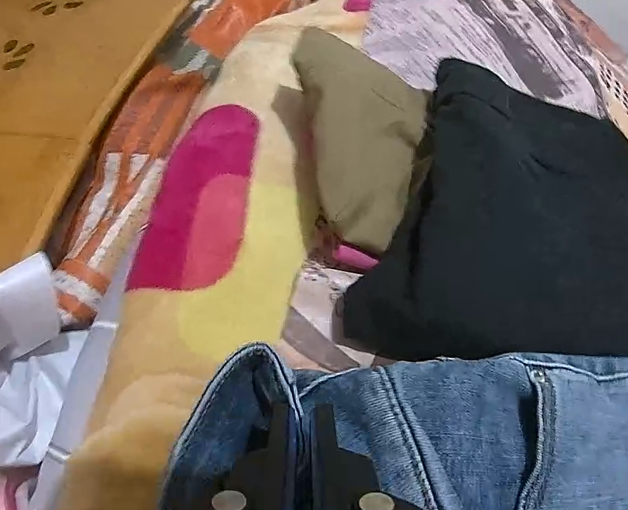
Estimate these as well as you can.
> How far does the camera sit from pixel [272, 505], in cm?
Roughly 7.1 centimeters from the viewpoint.
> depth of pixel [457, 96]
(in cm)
24.7 centimeters.
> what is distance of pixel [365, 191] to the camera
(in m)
Close to 0.218 meters.
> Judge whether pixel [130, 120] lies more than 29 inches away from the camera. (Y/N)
N.
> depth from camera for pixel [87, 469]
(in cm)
11.2 centimeters from the camera.
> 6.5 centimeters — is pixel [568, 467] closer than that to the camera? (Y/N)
N.
